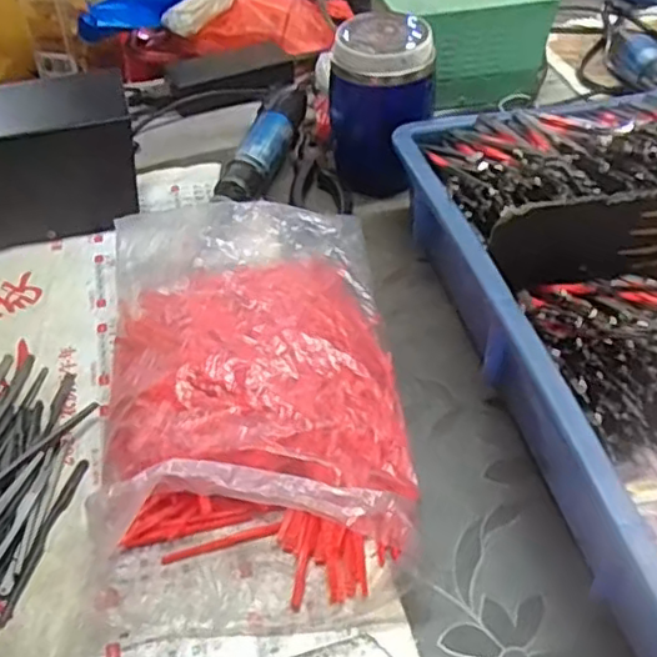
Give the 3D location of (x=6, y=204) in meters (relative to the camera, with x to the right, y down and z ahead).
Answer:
(-0.258, -0.100, 0.578)

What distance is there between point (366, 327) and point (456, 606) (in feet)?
0.606

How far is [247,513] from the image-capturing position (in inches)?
16.49

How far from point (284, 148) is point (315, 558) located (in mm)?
399

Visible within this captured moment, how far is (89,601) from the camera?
0.379 m

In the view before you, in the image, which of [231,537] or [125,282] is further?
[125,282]

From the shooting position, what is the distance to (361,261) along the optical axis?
54.4 cm

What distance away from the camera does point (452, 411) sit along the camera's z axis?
47.6 centimetres

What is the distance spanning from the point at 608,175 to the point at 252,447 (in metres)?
0.303

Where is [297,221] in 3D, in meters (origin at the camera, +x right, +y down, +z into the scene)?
(-0.023, -0.079, 0.545)

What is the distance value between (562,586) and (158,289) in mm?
305

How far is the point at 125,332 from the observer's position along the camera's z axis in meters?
0.499

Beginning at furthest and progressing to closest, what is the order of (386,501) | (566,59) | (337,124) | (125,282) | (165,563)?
(566,59) → (337,124) → (125,282) → (165,563) → (386,501)

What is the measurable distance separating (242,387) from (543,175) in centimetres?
25.5

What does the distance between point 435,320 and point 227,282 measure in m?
0.154

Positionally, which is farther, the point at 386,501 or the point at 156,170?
the point at 156,170

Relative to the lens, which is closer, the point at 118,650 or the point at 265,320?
the point at 118,650

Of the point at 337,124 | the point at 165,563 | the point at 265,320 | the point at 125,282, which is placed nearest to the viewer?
the point at 165,563

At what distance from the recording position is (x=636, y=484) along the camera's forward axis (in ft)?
1.398

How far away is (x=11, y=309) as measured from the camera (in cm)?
55.4

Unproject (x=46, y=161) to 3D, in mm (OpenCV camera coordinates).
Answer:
(-222, -132, 569)

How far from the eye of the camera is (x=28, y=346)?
0.521 m

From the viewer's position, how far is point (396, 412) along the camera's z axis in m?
0.444
